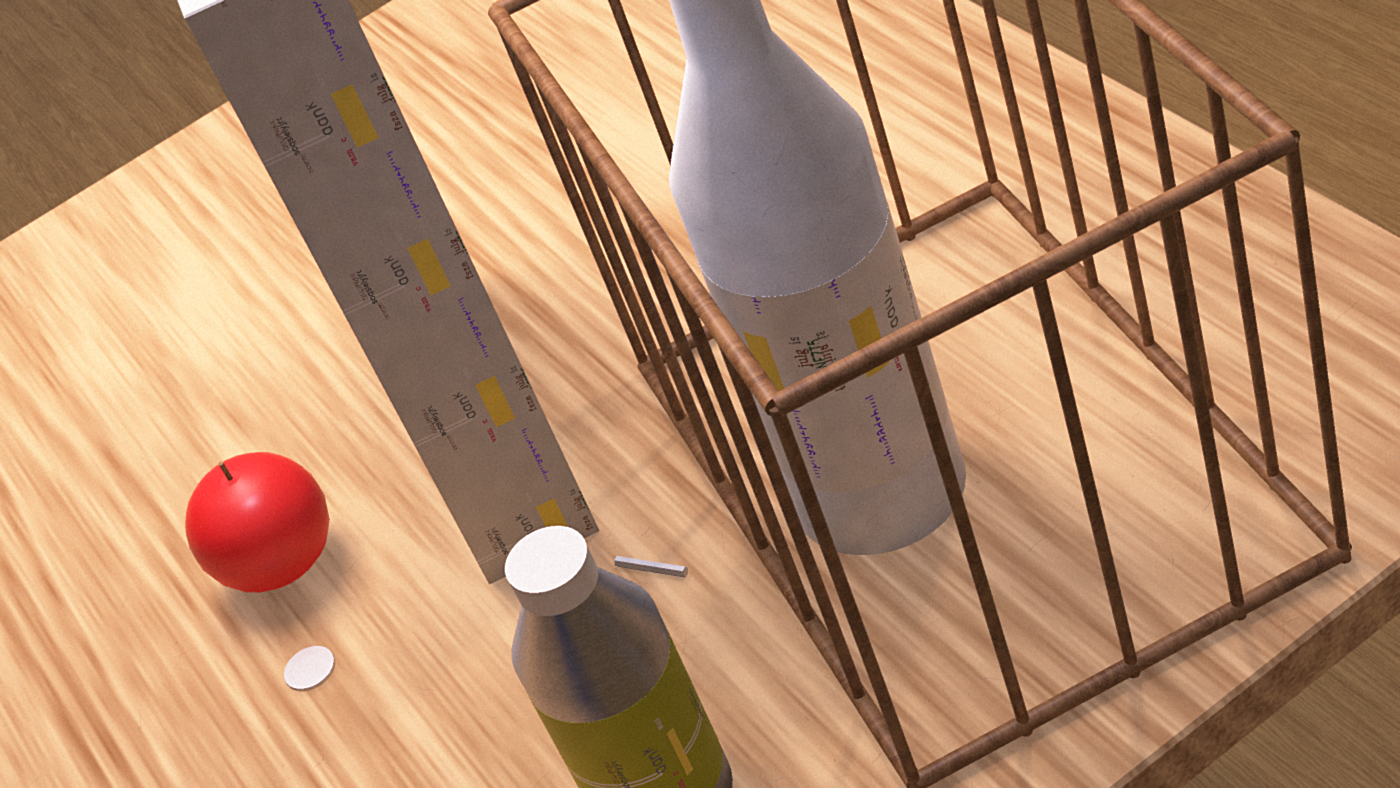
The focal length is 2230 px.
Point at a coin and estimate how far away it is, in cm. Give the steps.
Position in the image: (309, 668)
Opposite edges: (286, 683), (332, 653)
Apparent span = sqrt((332 - 286)^2 + (683 - 653)^2) = 55 px
True span ≈ 2.3 cm
Depth = focal length * true span / apparent span = 2230 * 2.3 / 55 = 93.3 cm
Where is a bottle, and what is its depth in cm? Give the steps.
Position in the image: (606, 672)
Opposite edges: (534, 705), (672, 640)
Apparent span = sqrt((672 - 534)^2 + (705 - 640)^2) = 153 px
True span ≈ 5.5 cm
Depth = focal length * true span / apparent span = 2230 * 5.5 / 153 = 80.2 cm
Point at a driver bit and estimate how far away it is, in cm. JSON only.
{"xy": [651, 566], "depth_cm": 95.3}
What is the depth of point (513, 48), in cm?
88.1
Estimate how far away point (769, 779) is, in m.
0.862
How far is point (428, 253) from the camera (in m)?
0.864
